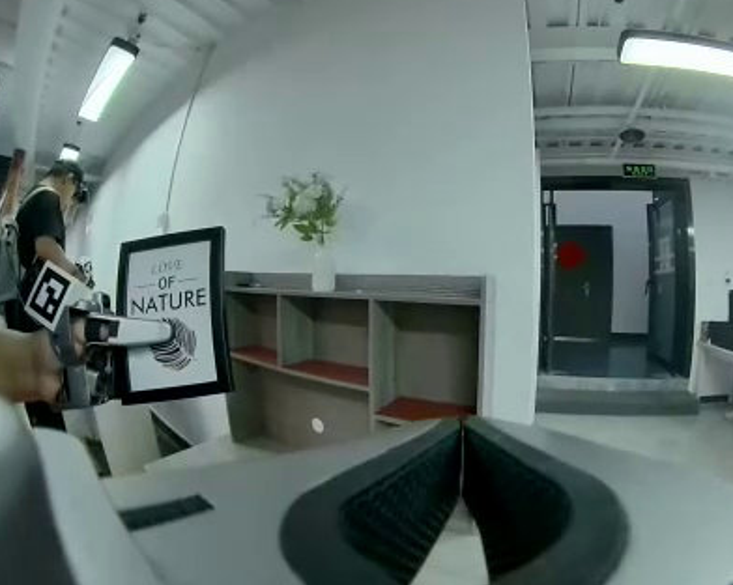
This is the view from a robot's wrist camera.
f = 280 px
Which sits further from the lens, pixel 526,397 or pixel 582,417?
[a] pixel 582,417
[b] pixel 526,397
[a]
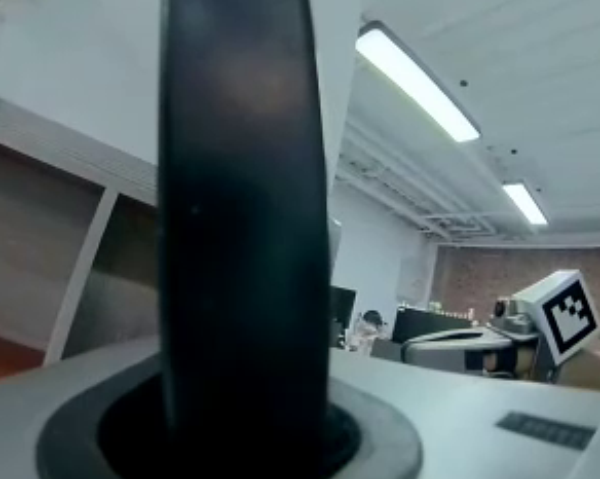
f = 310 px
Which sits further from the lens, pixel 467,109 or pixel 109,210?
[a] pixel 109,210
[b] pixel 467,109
[b]
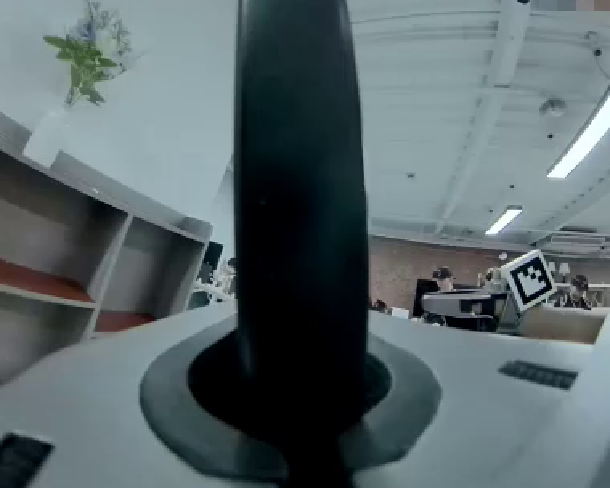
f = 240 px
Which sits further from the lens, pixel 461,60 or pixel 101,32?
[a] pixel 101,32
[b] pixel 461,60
[b]
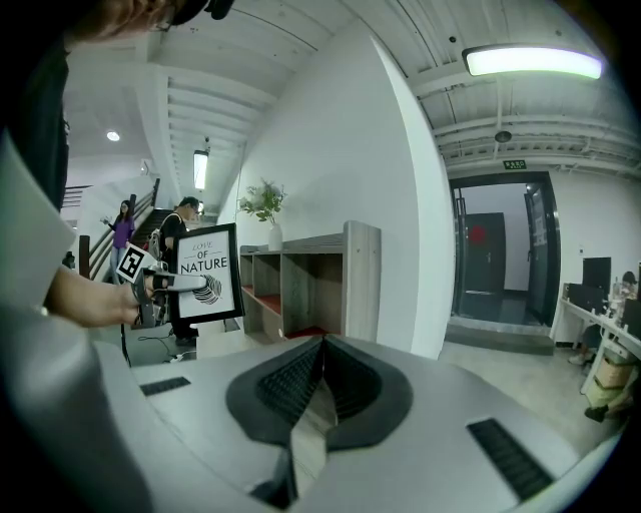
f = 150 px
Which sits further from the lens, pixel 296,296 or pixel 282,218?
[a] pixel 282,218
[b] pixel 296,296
[a]
